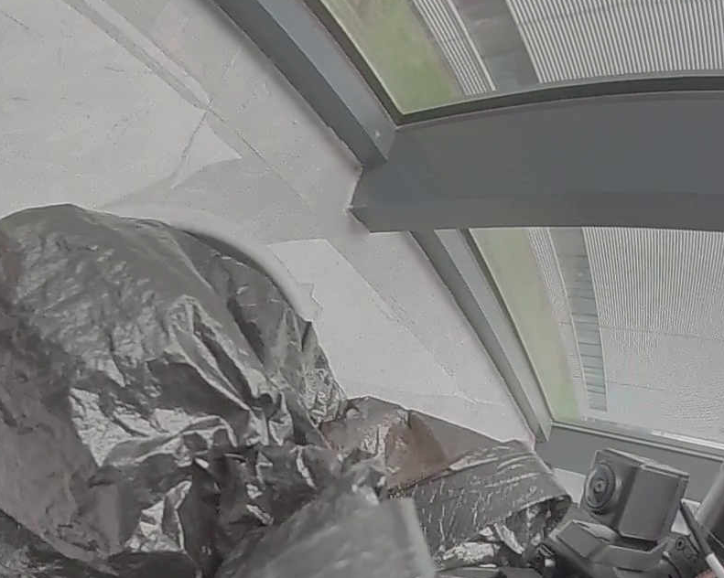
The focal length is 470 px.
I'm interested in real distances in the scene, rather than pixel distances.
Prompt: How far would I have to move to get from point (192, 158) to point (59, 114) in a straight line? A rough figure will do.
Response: Around 147 mm.

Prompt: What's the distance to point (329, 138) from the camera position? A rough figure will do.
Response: Around 662 mm.

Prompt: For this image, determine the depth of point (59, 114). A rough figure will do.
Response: Around 352 mm.

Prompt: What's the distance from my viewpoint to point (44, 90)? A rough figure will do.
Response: Around 340 mm.

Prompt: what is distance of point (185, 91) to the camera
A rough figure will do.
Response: Around 465 mm.

